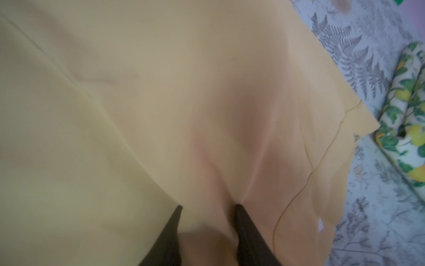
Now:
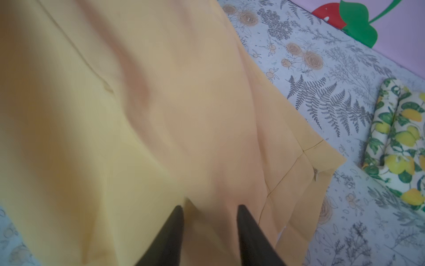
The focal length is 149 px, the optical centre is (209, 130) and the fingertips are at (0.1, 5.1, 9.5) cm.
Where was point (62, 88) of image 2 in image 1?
out of view
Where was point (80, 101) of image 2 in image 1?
out of view
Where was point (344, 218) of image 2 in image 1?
[349, 192]
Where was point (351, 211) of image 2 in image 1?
[356, 185]
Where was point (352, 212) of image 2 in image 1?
[358, 185]
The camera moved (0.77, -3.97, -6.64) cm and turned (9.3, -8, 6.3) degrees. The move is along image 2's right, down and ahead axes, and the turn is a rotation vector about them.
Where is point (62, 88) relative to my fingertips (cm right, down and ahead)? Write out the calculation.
Match in image 1: out of view, so can't triangulate
Estimated depth ≈ 8.5 cm
Right of the camera ≈ -8.4 cm
Down from the camera ≈ -2.2 cm
Offset = (right, down, depth) - fingertips = (-8.4, -2.2, 8.5) - (0.1, 5.1, 9.5) = (-8.5, -7.3, -1.0) cm
Between the fingers? no
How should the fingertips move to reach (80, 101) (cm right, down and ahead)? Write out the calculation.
Match in image 1: out of view, so can't triangulate
Estimated depth ≈ 8.9 cm
Right of the camera = (x - centre x) × depth / focal length = (80 - 209) × 8.9 / 149 = -7.7 cm
Down from the camera = (y - centre y) × depth / focal length = (101 - 130) × 8.9 / 149 = -1.7 cm
Offset = (right, down, depth) - fingertips = (-7.7, -1.7, 8.9) - (0.1, 5.1, 9.5) = (-7.8, -6.8, -0.6) cm
Between the fingers? no
